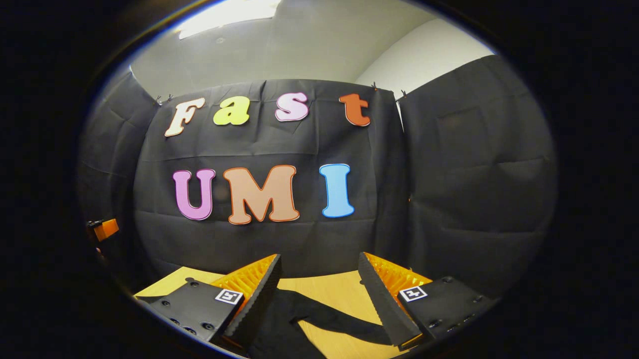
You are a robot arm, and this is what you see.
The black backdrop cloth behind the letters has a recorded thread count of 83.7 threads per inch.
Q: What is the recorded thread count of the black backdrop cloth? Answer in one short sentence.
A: The backdrop cloth's recorded thread count is 83.7 threads per inch.
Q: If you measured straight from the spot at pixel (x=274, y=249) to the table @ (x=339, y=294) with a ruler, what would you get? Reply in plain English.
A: The vector from the spot at pixel (x=274, y=249) to the table @ (x=339, y=294) has a length of 38.7 centimeters.
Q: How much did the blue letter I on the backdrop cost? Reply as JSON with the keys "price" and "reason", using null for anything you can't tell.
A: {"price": null, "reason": "The price can't be told from the photo."}
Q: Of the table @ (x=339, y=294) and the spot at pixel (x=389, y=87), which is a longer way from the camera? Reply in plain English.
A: Of the two, the table @ (x=339, y=294) and the spot at pixel (x=389, y=87), the farther is the spot at pixel (x=389, y=87).
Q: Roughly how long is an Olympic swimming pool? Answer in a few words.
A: About 50 metres
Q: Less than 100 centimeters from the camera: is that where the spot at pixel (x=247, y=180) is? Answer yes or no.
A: Yes
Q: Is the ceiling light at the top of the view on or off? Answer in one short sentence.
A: The ceiling light is on.
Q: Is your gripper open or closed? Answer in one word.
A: Open
